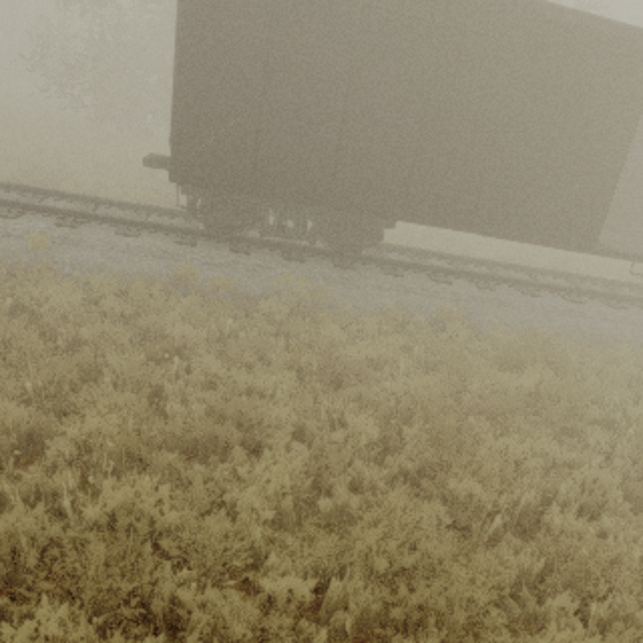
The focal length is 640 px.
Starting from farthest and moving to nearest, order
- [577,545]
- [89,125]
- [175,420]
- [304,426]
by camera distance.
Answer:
[89,125] > [304,426] > [175,420] > [577,545]

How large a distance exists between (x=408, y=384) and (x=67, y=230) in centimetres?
701

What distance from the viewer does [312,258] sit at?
1302 cm

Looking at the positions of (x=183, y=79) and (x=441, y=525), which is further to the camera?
(x=183, y=79)

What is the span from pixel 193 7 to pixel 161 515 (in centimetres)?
807

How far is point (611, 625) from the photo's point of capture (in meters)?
4.87

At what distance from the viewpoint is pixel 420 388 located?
310 inches

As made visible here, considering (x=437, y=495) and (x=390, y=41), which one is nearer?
(x=437, y=495)

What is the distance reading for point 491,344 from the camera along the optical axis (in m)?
11.1

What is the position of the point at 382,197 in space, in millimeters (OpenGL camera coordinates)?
(1110, 2061, -11723)

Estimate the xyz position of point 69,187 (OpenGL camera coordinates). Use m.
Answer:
(-5.84, 2.95, -16.21)

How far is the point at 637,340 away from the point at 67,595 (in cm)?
1141

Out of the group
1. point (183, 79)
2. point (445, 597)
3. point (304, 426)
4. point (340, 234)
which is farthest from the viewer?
point (340, 234)

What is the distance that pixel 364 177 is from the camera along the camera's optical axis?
11.6 meters

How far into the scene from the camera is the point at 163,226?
12.4 meters

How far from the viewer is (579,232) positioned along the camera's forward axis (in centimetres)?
1241

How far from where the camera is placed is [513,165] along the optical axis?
466 inches

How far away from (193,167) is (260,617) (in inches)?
329

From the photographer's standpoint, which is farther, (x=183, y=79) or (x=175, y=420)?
(x=183, y=79)

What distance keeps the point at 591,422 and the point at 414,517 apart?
490 cm

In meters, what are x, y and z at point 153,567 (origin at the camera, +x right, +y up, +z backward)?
(-1.22, -1.80, -4.52)

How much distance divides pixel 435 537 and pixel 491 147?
8.21 m

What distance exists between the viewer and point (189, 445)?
662cm
